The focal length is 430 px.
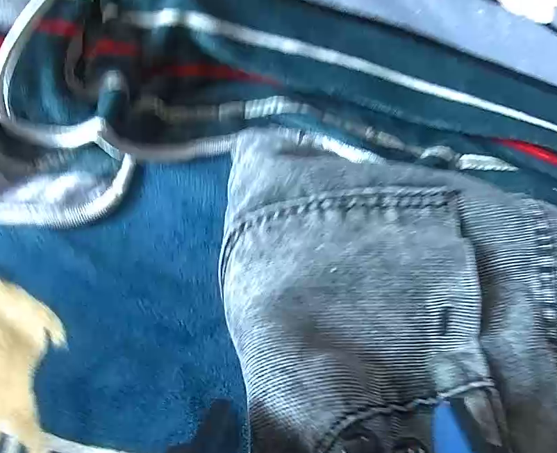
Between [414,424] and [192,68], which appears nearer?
[414,424]

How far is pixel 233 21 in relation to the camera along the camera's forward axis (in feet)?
0.900

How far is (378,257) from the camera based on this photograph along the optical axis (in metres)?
0.147

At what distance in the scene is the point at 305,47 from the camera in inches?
11.32

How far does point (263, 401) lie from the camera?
0.375 ft

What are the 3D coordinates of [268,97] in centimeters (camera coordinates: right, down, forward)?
(-0.8, -8.9, 28.4)

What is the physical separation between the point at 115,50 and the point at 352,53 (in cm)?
16.4

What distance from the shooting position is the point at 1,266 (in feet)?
0.627

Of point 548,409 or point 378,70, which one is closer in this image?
point 548,409

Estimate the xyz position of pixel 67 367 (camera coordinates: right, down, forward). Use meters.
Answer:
(-0.094, 0.057, 0.163)

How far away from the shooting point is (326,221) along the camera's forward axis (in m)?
0.155

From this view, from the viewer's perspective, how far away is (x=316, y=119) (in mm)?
276

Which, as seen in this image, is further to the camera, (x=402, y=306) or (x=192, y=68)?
(x=192, y=68)

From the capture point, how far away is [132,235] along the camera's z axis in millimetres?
215

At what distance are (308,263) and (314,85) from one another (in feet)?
0.614

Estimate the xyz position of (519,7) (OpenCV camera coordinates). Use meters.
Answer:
(0.199, -0.204, 0.297)

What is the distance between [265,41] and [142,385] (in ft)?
0.765

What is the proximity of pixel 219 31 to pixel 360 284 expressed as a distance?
21.6 centimetres

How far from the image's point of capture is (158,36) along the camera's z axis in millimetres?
267

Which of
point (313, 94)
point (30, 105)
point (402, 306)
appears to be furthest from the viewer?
point (313, 94)

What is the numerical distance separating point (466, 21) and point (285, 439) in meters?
0.332

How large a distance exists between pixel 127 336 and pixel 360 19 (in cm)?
26.4

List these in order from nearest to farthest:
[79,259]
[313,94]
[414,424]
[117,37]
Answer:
[414,424] → [79,259] → [117,37] → [313,94]
